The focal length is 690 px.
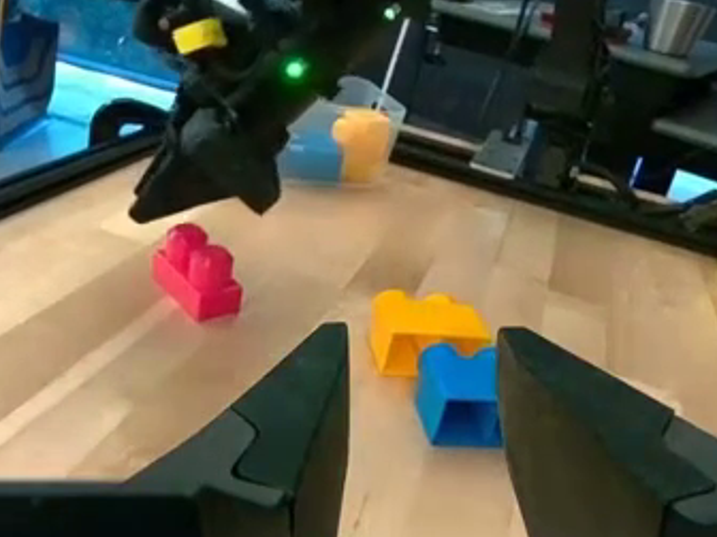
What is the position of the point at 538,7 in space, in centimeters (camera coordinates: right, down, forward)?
(27.5, -40.0, 104.4)

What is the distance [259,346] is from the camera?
1.369 ft

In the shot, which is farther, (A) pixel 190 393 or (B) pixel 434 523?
(A) pixel 190 393

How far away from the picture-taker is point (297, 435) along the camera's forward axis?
0.228ft

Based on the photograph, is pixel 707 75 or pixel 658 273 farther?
pixel 707 75

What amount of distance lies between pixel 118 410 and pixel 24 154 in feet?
8.883

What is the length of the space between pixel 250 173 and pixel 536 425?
0.921 feet

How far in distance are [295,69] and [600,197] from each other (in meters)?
0.500

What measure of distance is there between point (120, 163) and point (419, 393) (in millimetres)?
372

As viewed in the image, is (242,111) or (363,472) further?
(242,111)

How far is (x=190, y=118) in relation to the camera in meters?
0.353

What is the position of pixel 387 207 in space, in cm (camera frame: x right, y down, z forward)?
(2.7, -5.8, 65.6)

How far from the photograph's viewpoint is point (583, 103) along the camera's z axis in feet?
2.248

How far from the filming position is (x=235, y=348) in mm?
412

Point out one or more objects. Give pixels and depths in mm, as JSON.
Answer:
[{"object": "red block", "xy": [195, 267], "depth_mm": 422}]

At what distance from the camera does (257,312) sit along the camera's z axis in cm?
45.1

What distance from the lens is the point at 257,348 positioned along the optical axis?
41.7cm

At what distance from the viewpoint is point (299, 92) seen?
0.390 m
